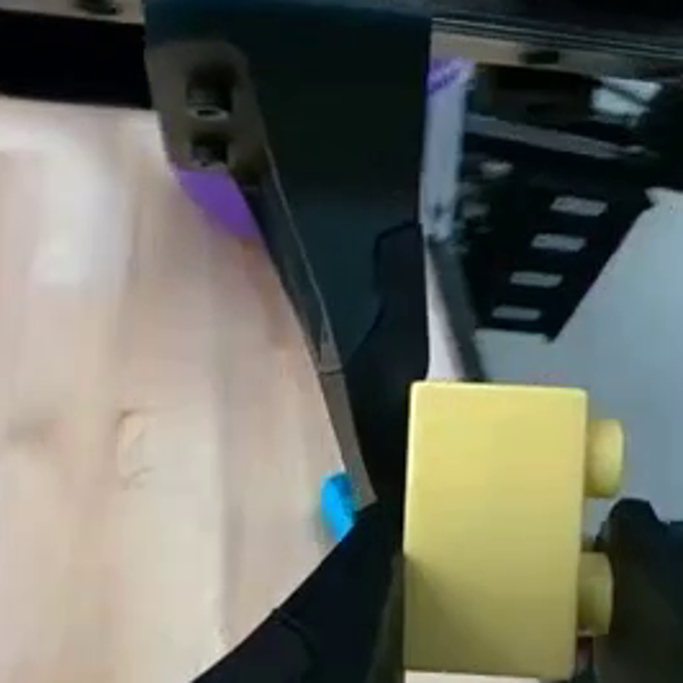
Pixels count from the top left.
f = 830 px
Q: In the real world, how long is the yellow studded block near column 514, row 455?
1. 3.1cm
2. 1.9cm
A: 1. 3.1cm
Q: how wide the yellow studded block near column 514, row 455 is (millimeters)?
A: 19mm
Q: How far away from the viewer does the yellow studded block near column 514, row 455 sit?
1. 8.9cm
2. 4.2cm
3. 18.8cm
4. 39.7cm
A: 1. 8.9cm
